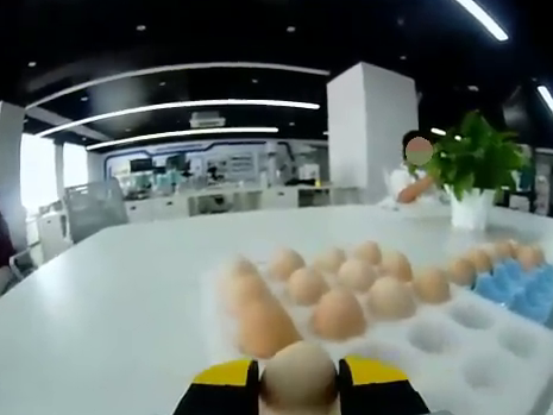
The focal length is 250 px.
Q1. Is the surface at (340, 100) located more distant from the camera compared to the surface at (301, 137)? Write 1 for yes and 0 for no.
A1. 0

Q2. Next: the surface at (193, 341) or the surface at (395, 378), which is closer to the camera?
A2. the surface at (395, 378)

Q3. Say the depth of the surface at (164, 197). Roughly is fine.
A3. 2.4m

